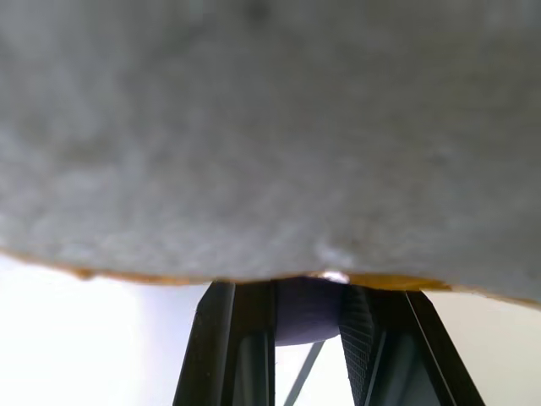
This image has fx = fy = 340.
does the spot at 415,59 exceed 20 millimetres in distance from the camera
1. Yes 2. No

1

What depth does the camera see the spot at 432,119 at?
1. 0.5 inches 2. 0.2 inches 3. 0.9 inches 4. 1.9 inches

4

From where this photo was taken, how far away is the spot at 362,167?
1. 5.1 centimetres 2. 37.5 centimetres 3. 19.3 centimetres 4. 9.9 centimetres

1

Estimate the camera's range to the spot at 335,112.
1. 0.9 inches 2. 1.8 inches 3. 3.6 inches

2

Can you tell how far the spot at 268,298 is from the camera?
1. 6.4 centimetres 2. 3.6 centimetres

1

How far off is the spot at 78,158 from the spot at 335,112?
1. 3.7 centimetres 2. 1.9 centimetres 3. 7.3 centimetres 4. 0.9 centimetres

1

